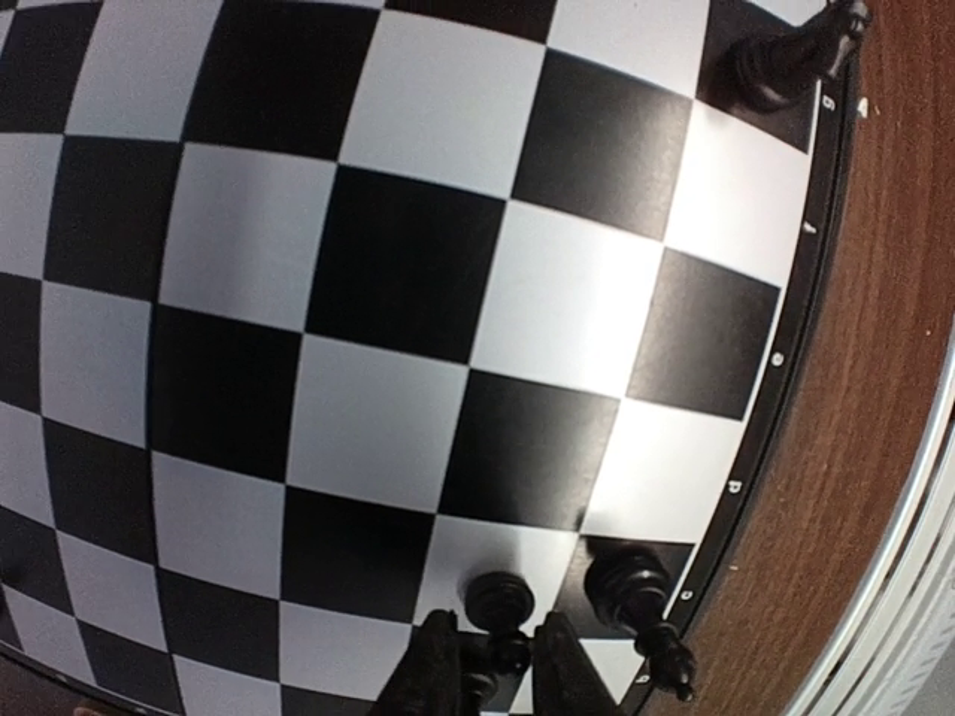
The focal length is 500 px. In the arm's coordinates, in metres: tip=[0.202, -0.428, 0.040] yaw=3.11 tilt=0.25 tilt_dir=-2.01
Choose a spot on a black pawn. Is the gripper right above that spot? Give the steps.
Black pawn: pixel (500, 595)
Going straight down, the gripper lands at: (496, 633)
Gap right in the image ≈ 0.002 m
Gap up in the image ≈ 0.004 m
Image right, in the arm's axes = (cos(yaw), sin(yaw)) = (cos(3.11), sin(3.11)) = (-1.000, 0.032)
Image up, in the arm's axes = (-sin(yaw), cos(yaw)) = (-0.032, -1.000)
Move = gap right · image right + gap up · image up = 0.002 · (-1.000, 0.032) + 0.004 · (-0.032, -1.000) = (-0.002, -0.004) m
Goal = tip + move = (0.202, -0.428) + (-0.002, -0.004) = (0.200, -0.432) m
Length of the move = √((-0.002)² + (-0.004)²) = 0.004 m
Lined up (within 0.02 m)? 0.004 < 0.02, so yes
